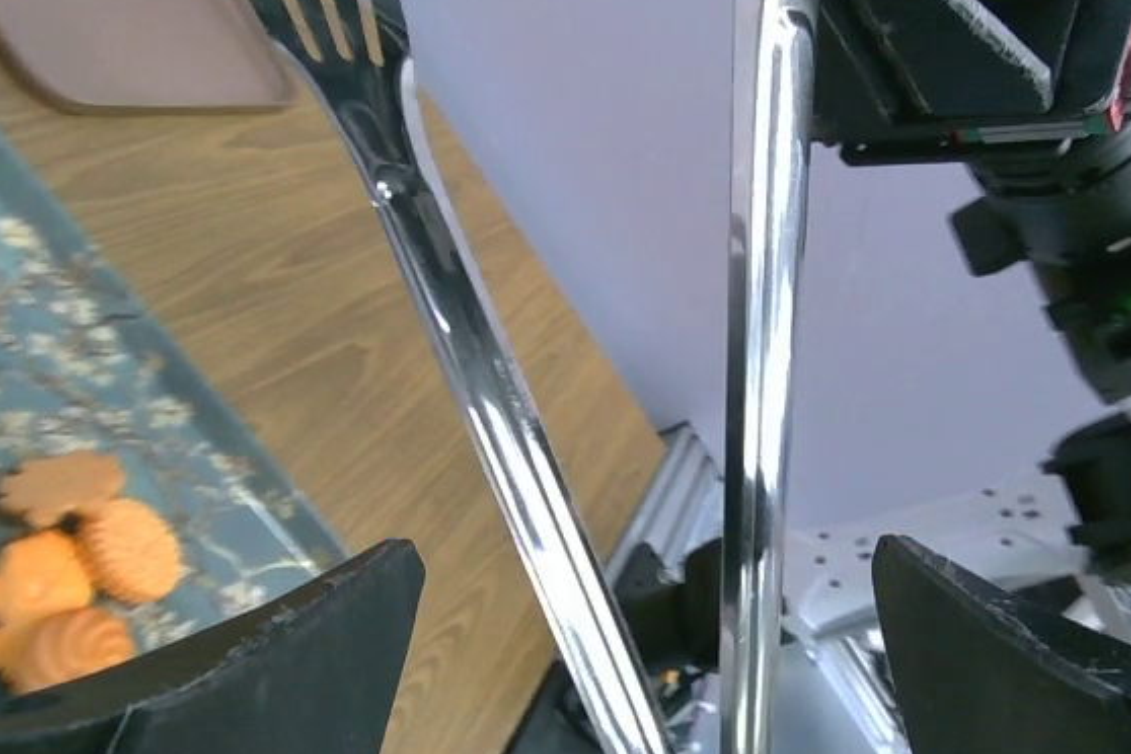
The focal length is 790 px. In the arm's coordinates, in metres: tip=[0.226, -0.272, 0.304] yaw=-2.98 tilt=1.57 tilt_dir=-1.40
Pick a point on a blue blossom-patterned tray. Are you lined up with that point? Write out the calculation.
Blue blossom-patterned tray: at (92, 375)
Where the gripper would land if lowered straight down: (641, 555)
Error right in the picture ≈ -0.059 m
Error up in the picture ≈ 0.187 m
Picture right, in the arm's axes = (cos(yaw), sin(yaw)) = (cos(-2.98), sin(-2.98)) = (-0.987, -0.161)
Picture up, in the arm's axes = (-sin(yaw), cos(yaw)) = (0.161, -0.987)
Move = error right × picture right + error up × picture up = -0.059 × (-0.987, -0.161) + 0.187 × (0.161, -0.987) = (0.088, -0.175) m
New position = tip + move = (0.226, -0.272) + (0.088, -0.175) = (0.314, -0.447) m
Length of the move = √(0.088² + (-0.175)²) = 0.196 m
Lined up (within 0.02 m)? 0.196 ≥ 0.02, so no
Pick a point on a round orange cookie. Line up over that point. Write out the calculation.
Round orange cookie: at (128, 546)
Where the gripper would land if lowered straight down: (641, 555)
Error right in the picture ≈ -0.018 m
Error up in the picture ≈ 0.103 m
Picture right, in the arm's axes = (cos(yaw), sin(yaw)) = (cos(-2.98), sin(-2.98)) = (-0.987, -0.161)
Picture up, in the arm's axes = (-sin(yaw), cos(yaw)) = (0.161, -0.987)
Move = error right × picture right + error up × picture up = -0.018 × (-0.987, -0.161) + 0.103 × (0.161, -0.987) = (0.034, -0.099) m
New position = tip + move = (0.226, -0.272) + (0.034, -0.099) = (0.260, -0.371) m
Length of the move = √(0.034² + (-0.099)²) = 0.105 m
Lined up to begin with (within 0.02 m)? 0.105 ≥ 0.02, so no
